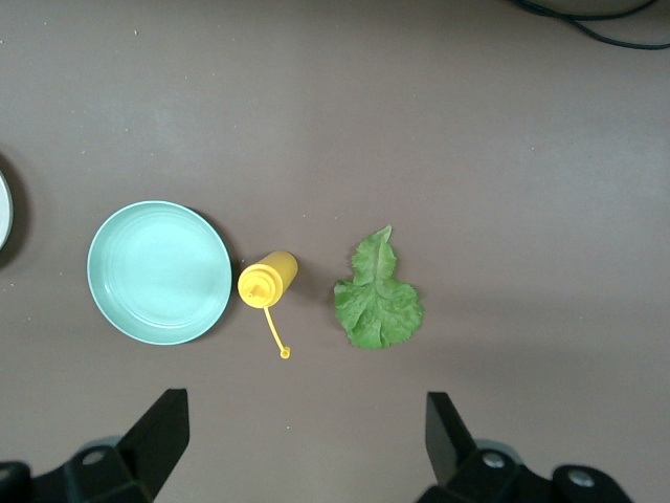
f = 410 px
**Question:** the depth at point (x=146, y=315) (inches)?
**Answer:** 22.4in

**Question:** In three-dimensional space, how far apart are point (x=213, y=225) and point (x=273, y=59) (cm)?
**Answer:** 23.5cm

